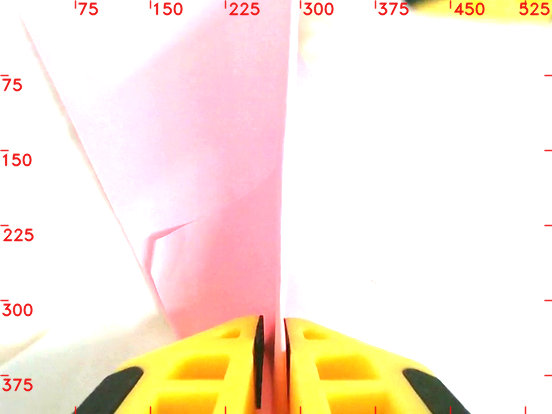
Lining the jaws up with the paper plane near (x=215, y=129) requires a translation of 21 millimeters to the left and 44 millimeters up.
